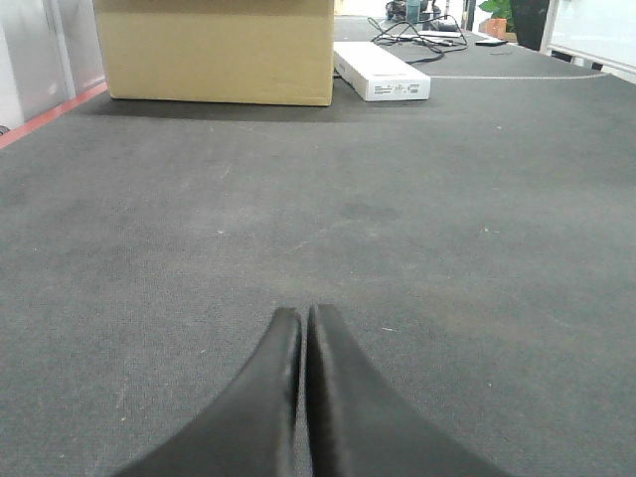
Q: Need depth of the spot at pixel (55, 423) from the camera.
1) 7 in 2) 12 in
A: 2)
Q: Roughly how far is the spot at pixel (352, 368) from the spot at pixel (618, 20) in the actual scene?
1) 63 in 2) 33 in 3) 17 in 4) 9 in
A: 1)
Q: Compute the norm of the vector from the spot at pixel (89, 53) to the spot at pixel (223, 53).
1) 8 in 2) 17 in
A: 2)
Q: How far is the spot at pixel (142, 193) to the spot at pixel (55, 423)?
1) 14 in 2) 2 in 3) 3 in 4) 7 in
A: 1)
